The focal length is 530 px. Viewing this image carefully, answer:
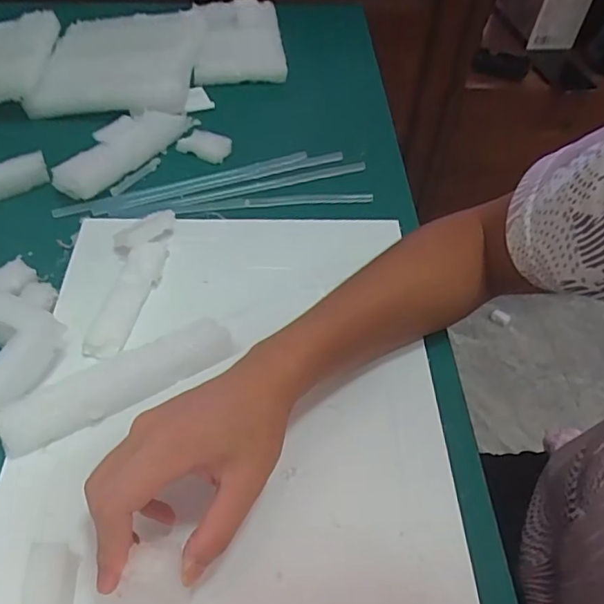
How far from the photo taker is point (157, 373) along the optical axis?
1.235ft

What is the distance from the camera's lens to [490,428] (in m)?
1.277

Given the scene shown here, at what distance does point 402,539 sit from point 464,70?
96.3cm

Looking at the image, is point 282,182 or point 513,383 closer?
point 282,182

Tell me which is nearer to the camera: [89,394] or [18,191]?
[89,394]

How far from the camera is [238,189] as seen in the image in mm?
564

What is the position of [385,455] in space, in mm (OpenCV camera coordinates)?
(57, 107, 357)

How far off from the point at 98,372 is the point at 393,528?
0.731 feet

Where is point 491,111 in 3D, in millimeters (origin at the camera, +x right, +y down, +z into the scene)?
(358, -354, 1080)

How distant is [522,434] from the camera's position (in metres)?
1.264

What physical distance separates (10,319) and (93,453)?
11.1 cm

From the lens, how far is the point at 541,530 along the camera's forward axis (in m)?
0.406

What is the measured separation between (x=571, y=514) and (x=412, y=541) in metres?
0.105

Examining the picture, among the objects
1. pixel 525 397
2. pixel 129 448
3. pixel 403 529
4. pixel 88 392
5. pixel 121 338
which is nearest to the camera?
pixel 129 448

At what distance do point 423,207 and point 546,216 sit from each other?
0.854 metres

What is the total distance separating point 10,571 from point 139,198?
366mm

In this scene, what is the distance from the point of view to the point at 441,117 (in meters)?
1.077

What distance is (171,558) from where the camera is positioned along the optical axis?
0.242 meters

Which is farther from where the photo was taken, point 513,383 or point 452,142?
point 513,383

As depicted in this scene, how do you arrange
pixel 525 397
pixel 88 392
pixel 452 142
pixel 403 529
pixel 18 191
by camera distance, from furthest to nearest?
pixel 525 397
pixel 452 142
pixel 18 191
pixel 88 392
pixel 403 529

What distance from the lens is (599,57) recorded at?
114.3 centimetres

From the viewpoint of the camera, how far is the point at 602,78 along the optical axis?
3.620 ft

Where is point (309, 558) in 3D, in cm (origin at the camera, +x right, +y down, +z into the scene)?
(0.5, 15.5, 30.4)
